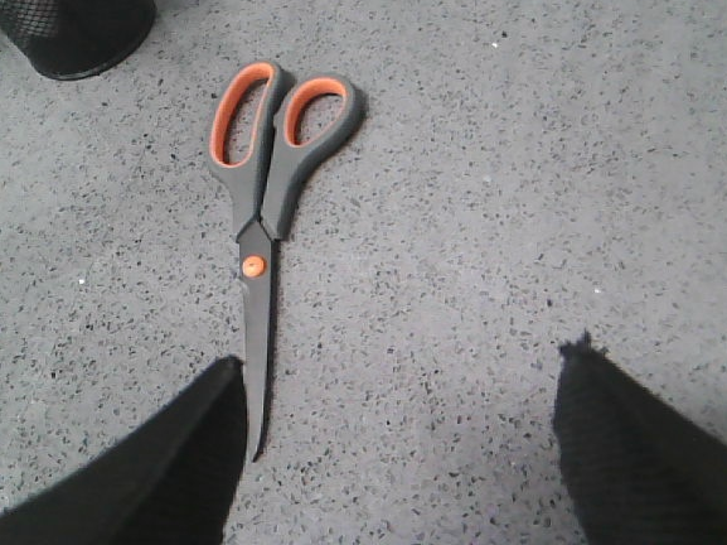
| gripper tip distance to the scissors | 20 cm |
